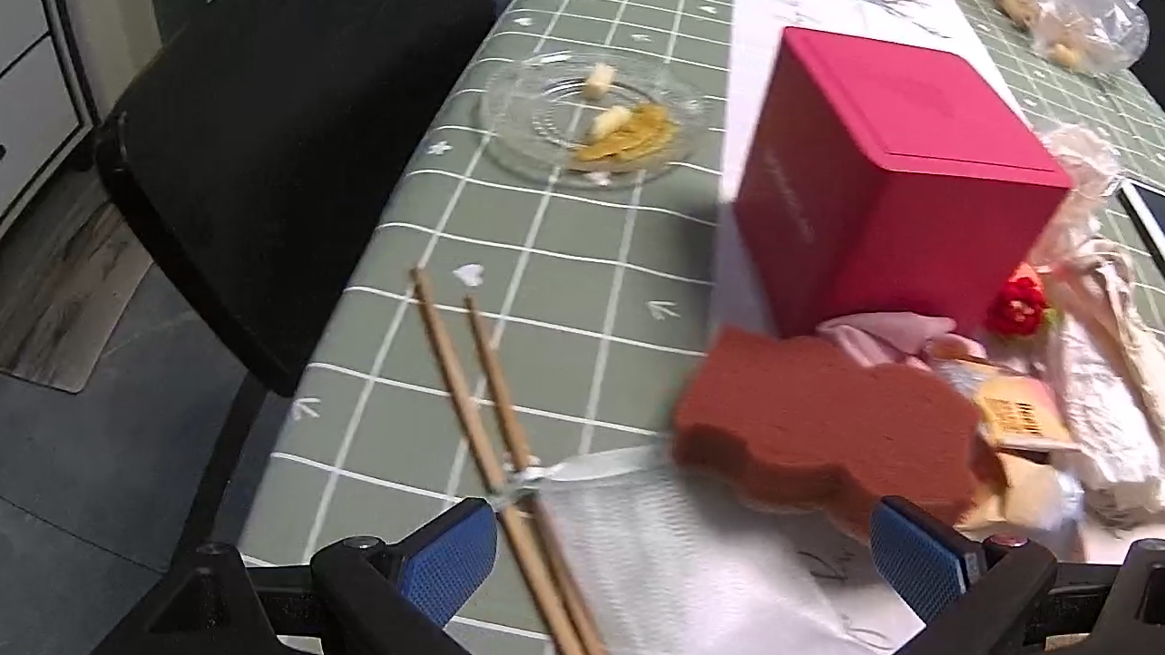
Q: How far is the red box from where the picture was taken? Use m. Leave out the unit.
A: 0.246
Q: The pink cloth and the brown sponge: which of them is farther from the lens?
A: pink cloth
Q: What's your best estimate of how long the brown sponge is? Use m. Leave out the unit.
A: 0.118
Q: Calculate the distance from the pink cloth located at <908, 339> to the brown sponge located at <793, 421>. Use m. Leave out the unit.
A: 0.094
